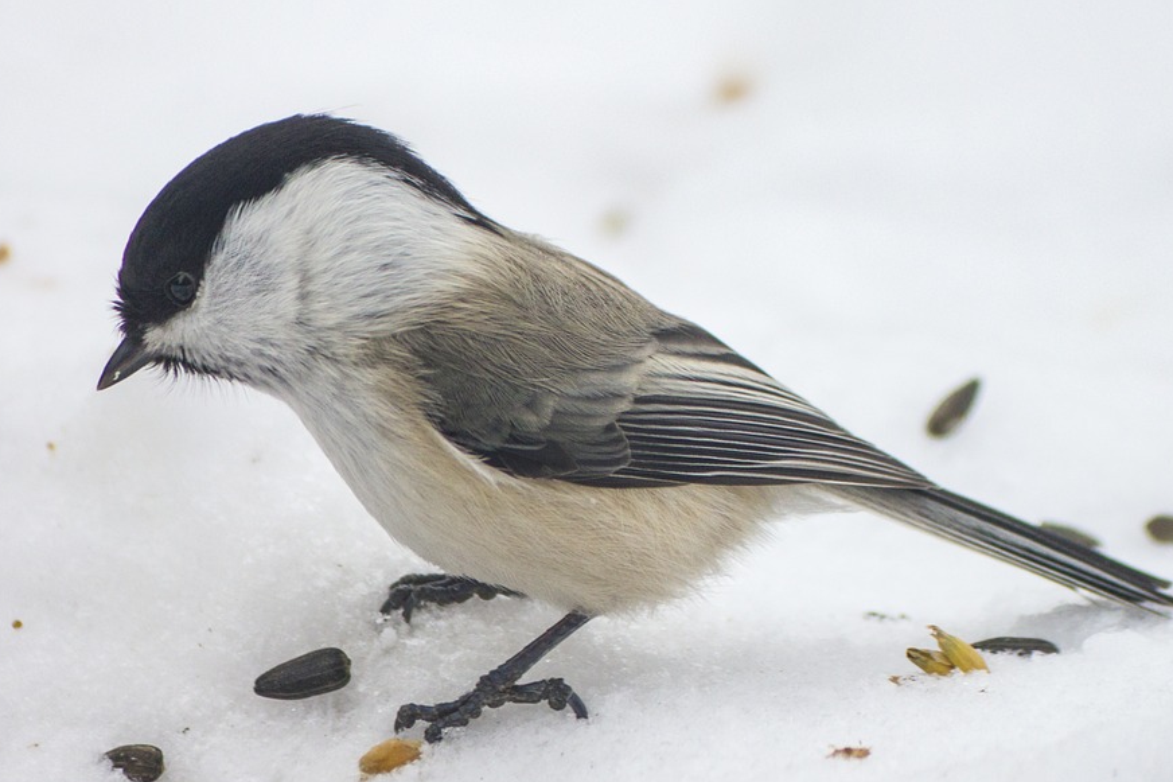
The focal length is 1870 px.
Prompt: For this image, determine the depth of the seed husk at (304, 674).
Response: Roughly 18.4 cm from the viewpoint.

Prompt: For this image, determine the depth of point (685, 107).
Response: Roughly 26.2 cm from the viewpoint.

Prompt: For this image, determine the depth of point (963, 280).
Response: Roughly 24.7 cm from the viewpoint.

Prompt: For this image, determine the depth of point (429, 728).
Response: Roughly 18.0 cm from the viewpoint.

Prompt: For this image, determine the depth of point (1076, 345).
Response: Roughly 23.9 cm from the viewpoint.

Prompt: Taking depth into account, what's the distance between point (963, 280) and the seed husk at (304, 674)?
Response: I'd say 11.4 cm.

